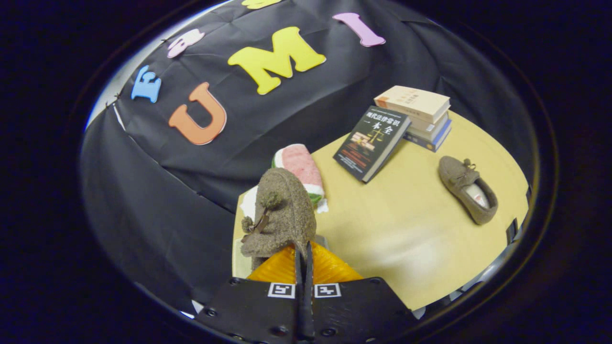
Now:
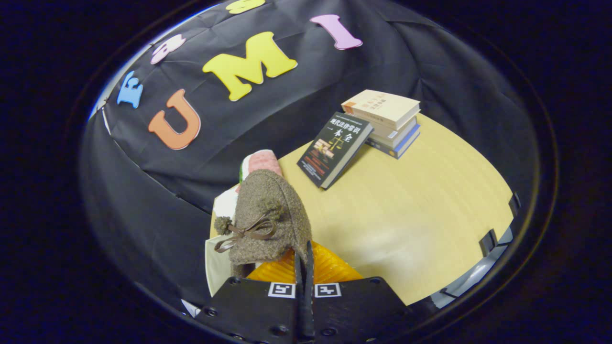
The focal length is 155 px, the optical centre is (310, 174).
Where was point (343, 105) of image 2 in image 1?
[376, 99]
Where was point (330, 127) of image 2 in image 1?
[367, 120]
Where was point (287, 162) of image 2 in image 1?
[320, 156]
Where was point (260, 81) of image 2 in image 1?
[289, 75]
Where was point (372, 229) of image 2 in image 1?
[417, 222]
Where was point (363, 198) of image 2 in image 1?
[406, 191]
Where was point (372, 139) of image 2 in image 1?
[410, 132]
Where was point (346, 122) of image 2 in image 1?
[384, 115]
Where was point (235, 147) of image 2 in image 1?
[263, 142]
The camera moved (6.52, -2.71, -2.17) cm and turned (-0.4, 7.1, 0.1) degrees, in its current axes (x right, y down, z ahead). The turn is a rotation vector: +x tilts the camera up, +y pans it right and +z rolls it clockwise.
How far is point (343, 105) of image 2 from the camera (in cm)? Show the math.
Same point in image 1: (376, 99)
Lens distortion: too large to triangulate
Depth by eye: about 55.5 cm
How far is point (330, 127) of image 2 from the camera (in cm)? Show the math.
Same point in image 1: (367, 120)
Lens distortion: too large to triangulate
Depth by eye: about 52.2 cm
